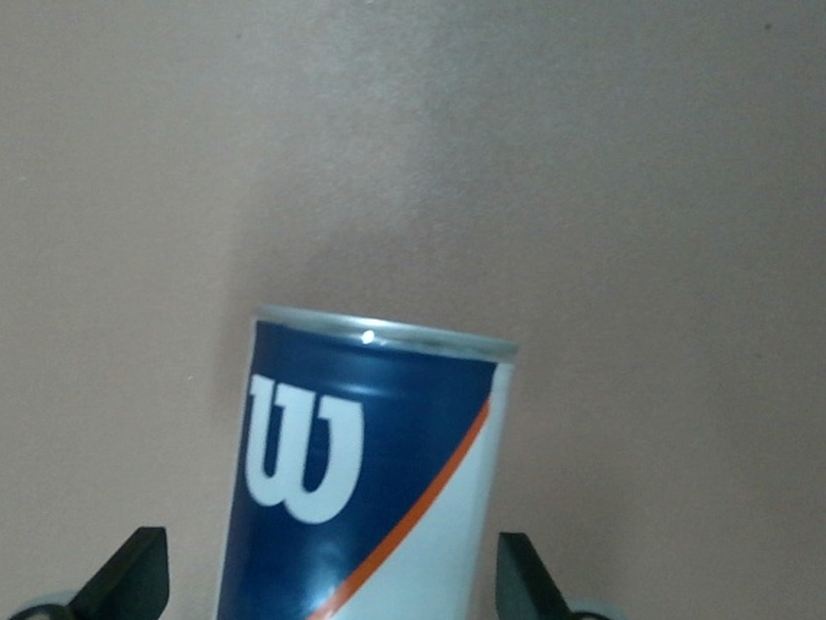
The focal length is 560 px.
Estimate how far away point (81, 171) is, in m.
0.205
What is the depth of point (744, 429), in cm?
19.2
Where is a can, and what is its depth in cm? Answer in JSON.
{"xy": [364, 506], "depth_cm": 12.8}
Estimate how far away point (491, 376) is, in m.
0.136
